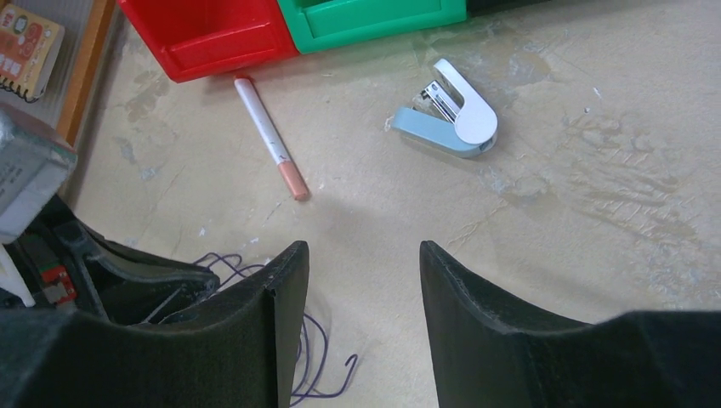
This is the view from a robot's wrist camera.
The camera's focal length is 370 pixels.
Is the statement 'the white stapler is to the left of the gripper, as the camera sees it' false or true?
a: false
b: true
a
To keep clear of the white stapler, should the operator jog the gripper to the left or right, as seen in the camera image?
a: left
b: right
a
